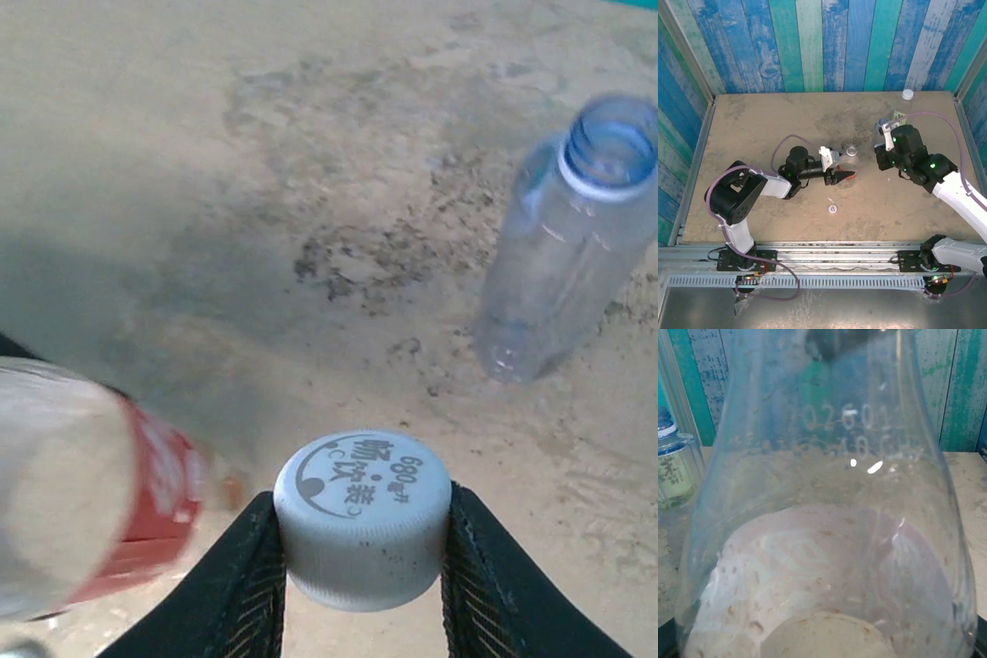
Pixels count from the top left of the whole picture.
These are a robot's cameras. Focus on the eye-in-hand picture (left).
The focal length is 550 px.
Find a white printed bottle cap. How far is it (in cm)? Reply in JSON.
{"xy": [365, 512], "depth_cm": 8.6}
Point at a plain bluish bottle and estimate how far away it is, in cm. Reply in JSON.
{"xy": [577, 229], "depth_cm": 18.9}
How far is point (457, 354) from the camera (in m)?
0.337
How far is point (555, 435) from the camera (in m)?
0.315
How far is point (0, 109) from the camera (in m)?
0.433
